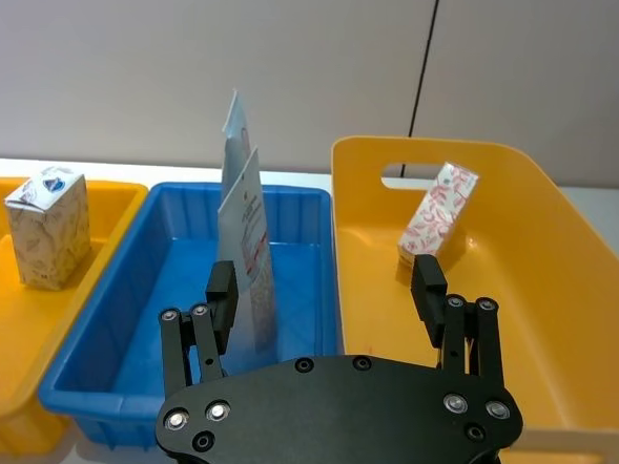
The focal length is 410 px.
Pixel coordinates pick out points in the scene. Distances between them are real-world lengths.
1. Measure the straight-line distance from the spot at 474,260 to the spot at 433,51. Reply in plain English.
The real-world distance between the spot at 474,260 and the spot at 433,51 is approximately 253 millimetres.
2. Measure the straight-line distance from the spot at 183,38 to the spot at 38,194. Reply in plain English.
The real-world distance between the spot at 183,38 and the spot at 38,194 is approximately 255 millimetres.
3. Measure the straight-line distance from the spot at 409,379 to the spot at 509,245. Reply in plain English.
The real-world distance between the spot at 409,379 and the spot at 509,245 is approximately 362 millimetres.
4. Depth to the spot at 17,442, please. Reply in plain English.
The spot at 17,442 lies at roughly 262 millimetres from the camera.
5. Need depth of the spot at 433,51 from the camera. Reply in plain English.
The range from the camera to the spot at 433,51 is 489 millimetres.
6. Do you think the spot at 474,260 or the spot at 409,379 is closer to the camera? Reply in plain English.
Between the spot at 474,260 and the spot at 409,379, the one closer to the camera is the spot at 409,379.
